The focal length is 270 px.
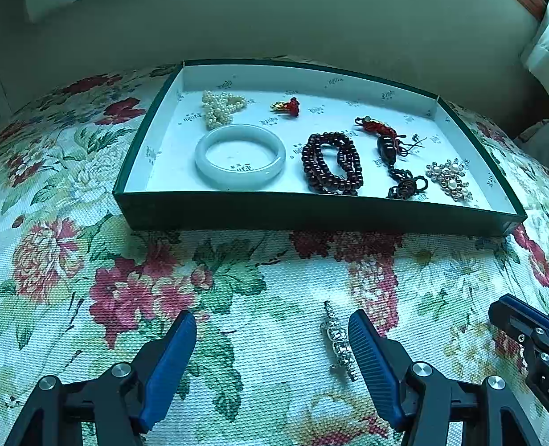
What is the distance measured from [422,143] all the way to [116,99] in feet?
1.279

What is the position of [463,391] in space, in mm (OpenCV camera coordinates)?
(64, 55, 62)

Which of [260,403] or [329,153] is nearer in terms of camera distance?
[260,403]

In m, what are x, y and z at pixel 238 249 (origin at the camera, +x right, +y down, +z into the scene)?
(-0.022, 0.016, 0.163)

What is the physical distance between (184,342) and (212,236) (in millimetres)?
78

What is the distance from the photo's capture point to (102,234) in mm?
157

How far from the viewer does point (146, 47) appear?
383mm

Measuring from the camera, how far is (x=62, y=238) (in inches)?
5.88

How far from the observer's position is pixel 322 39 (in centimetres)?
42.9

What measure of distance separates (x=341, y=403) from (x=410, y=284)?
0.291ft

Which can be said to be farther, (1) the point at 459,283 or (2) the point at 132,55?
(2) the point at 132,55

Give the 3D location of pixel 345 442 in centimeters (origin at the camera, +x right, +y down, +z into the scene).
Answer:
(3.6, 10.8, 10.1)

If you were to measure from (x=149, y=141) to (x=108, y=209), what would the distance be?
0.059m

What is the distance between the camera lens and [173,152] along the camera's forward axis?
0.208 m

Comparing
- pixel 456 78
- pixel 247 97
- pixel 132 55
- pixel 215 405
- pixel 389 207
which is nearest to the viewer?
pixel 215 405

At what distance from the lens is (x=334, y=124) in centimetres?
26.1

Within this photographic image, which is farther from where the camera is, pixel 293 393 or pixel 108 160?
pixel 108 160

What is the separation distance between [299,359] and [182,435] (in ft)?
0.235

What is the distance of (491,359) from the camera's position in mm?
130

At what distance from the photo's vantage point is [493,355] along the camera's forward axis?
0.132m

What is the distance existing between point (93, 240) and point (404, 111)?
1.209 ft

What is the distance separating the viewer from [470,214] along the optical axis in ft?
0.552

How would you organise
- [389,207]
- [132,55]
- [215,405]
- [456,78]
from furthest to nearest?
1. [456,78]
2. [132,55]
3. [389,207]
4. [215,405]
